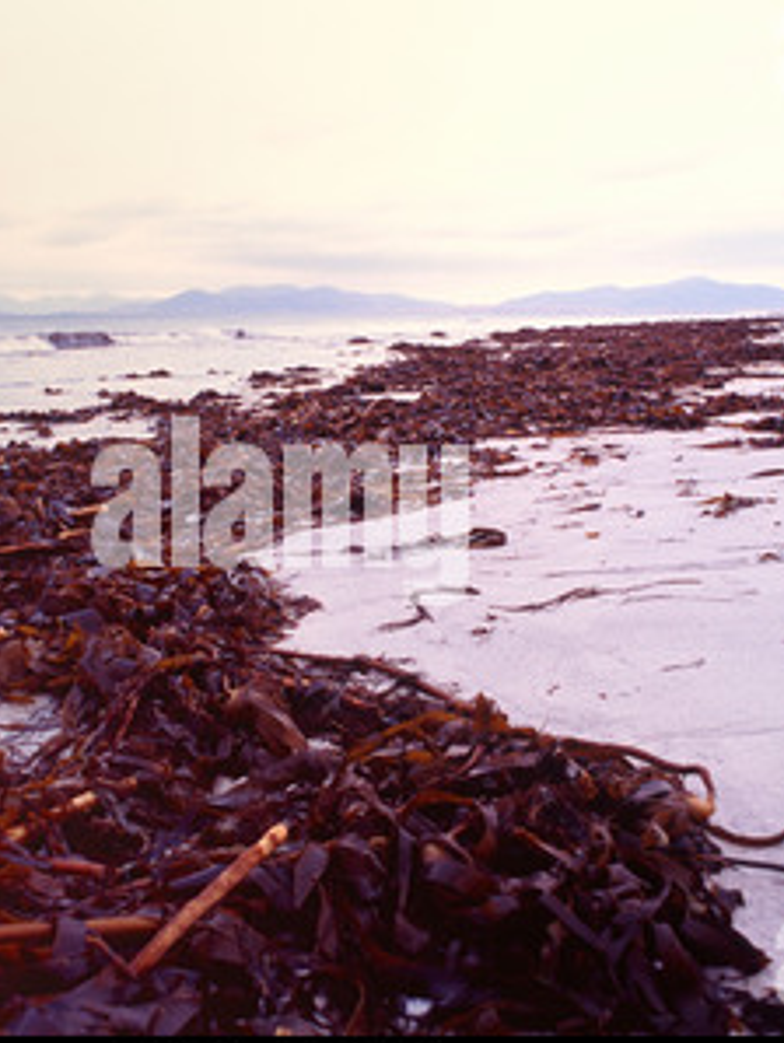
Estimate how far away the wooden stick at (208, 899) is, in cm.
135.2
